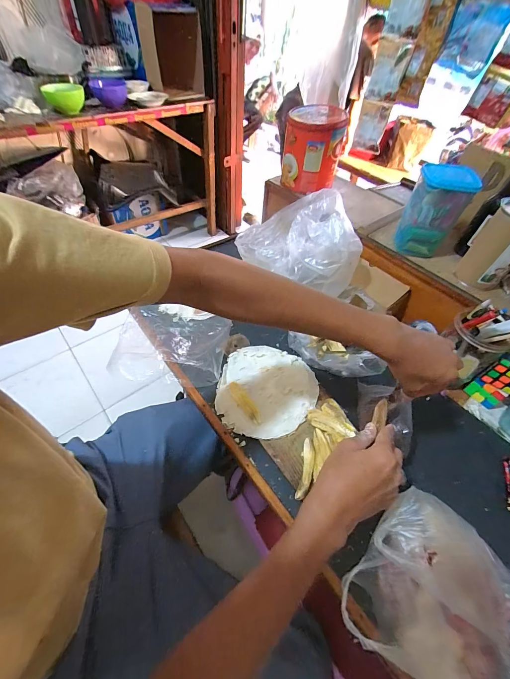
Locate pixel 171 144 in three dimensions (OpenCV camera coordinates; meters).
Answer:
(-0.473, -1.105, 1.607)

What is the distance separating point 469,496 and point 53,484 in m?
0.593

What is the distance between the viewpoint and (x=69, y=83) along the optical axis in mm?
1103

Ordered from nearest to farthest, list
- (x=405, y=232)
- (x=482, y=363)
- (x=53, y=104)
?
1. (x=482, y=363)
2. (x=405, y=232)
3. (x=53, y=104)

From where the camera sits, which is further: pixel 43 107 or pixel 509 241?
pixel 43 107

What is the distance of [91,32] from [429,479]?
201.4 centimetres

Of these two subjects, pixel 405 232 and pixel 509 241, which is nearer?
pixel 509 241

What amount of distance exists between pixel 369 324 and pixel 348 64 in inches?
26.09

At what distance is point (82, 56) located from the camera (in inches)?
45.75

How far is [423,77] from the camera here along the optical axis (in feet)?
1.969

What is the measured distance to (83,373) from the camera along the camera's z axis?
1210 mm

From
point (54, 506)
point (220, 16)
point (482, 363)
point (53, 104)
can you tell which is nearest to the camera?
point (54, 506)

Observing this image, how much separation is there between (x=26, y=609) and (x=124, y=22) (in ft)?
6.067

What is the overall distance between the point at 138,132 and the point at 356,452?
1934mm

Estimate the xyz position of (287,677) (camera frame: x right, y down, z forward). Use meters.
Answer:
(0.047, 0.492, 0.414)

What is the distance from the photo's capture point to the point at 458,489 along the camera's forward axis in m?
0.478

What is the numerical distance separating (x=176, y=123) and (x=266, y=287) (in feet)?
4.618

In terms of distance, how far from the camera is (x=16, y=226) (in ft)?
0.620

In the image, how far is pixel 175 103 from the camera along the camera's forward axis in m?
1.231

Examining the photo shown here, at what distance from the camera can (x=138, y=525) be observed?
44.5 centimetres

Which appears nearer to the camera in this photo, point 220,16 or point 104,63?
point 220,16

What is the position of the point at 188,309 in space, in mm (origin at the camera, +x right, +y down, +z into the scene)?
(-154, -68, 655)

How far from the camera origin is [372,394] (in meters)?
0.473
